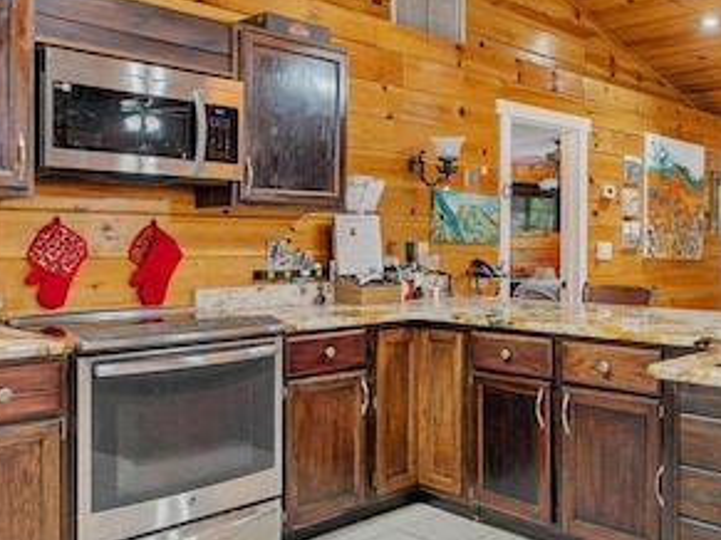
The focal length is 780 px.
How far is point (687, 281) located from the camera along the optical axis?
6896mm

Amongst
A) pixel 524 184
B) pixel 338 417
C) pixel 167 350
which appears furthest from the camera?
pixel 524 184

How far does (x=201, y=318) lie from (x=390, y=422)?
3.10ft

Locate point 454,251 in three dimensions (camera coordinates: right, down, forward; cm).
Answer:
(60, -12, 480)

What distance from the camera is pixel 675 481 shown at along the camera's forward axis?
198 centimetres

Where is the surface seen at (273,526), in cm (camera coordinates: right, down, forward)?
(-32, 100, 312)

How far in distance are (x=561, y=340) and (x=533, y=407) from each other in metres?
0.31

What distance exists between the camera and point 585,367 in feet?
9.50

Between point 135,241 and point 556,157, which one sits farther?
point 556,157

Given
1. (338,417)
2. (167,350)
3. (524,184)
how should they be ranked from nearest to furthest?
(167,350)
(338,417)
(524,184)

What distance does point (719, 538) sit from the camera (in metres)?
1.89

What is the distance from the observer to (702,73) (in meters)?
6.59

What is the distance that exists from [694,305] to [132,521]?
576 cm

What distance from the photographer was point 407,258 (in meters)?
4.52

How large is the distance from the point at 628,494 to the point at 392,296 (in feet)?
5.16

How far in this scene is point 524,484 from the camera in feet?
10.4

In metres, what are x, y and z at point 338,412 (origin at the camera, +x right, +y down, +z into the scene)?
(-0.08, 0.60, 3.34)

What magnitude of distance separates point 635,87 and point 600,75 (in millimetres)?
582

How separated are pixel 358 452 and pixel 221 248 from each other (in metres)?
1.15

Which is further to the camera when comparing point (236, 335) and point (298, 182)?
point (298, 182)

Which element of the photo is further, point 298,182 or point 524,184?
point 524,184

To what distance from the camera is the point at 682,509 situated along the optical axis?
6.43 ft

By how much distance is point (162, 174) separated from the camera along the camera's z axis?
3.20 meters
